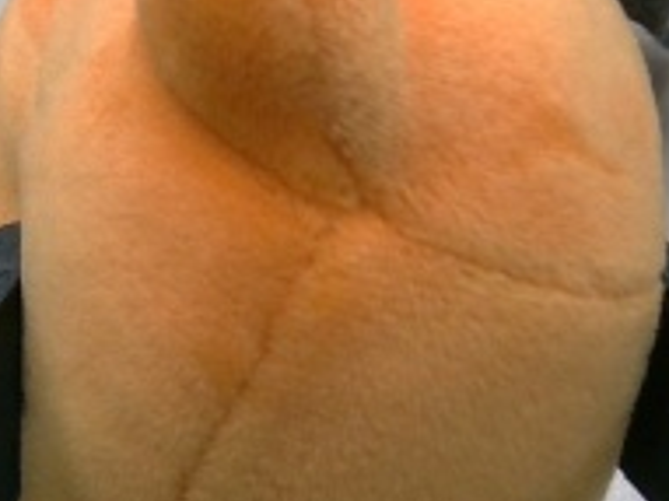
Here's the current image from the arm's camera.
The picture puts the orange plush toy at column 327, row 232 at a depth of 59 mm.
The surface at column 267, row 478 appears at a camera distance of 63 mm.
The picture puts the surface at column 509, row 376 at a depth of 63 mm.
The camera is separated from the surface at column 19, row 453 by 74 mm.
